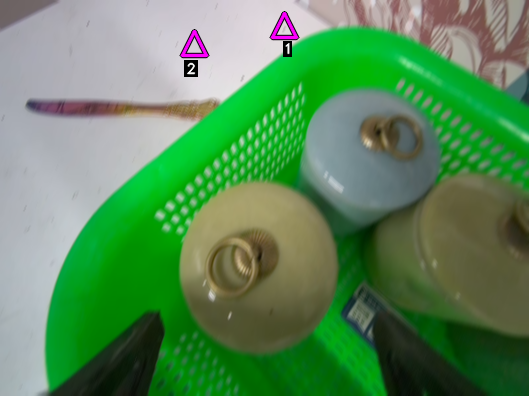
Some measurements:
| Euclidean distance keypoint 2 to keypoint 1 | 12.3 cm |
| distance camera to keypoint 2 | 29.0 cm |
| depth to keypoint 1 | 30.1 cm |
